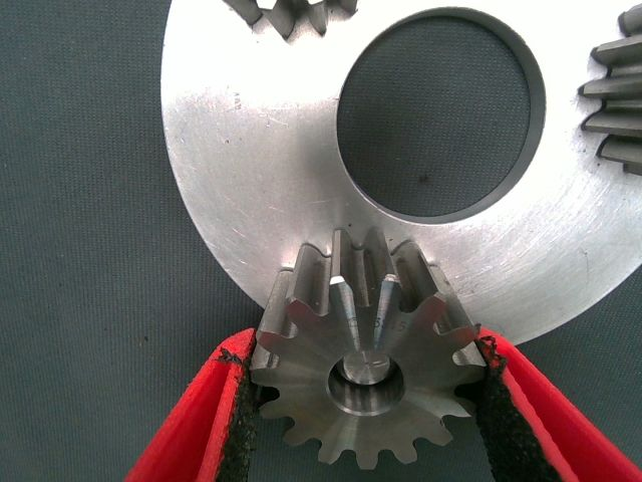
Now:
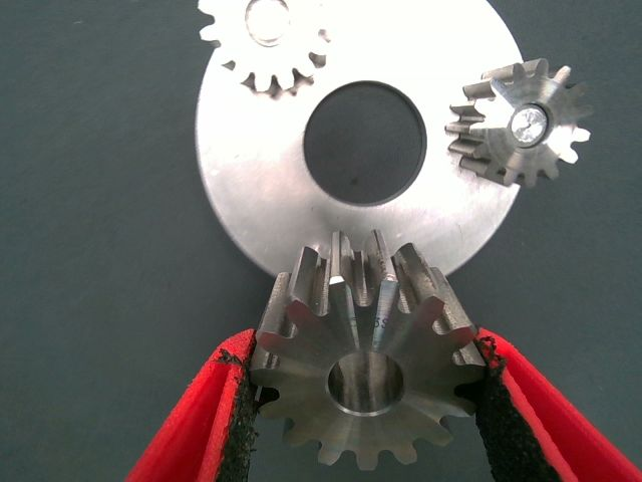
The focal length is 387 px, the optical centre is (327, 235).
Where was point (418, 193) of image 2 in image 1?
[525, 199]
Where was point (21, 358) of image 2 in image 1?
out of view
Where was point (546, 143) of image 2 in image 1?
out of view
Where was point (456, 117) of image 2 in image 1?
[602, 72]
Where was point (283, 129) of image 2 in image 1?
[306, 93]
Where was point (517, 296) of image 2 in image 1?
out of view
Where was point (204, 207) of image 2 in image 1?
[181, 219]
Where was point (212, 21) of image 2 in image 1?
out of view
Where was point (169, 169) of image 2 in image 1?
[125, 160]
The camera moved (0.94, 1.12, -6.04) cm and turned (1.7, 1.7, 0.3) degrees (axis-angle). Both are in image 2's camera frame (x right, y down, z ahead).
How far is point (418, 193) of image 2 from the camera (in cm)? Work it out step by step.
Same point in image 1: (525, 199)
Lens distortion: small
Corrected for the turn = (525, 199) rotated by (-1.7, -1.7, -0.3) degrees = (510, 210)
Disparity in x = 510 - 418 = 92 px
Pixels from centre = 510 - 327 = 183 px
Depth = (focal length * move right - pixels from centre * move ahead) / disparity = (387 * 0.94 - 183 * (-6.04)) / 92 = (363.78 - (-1105.32)) / 92 = 1469.1 / 92 = 16.0 cm
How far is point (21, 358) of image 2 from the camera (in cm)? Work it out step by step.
Same point in image 1: out of view, so can't triangulate
Depth: about 18.8 cm
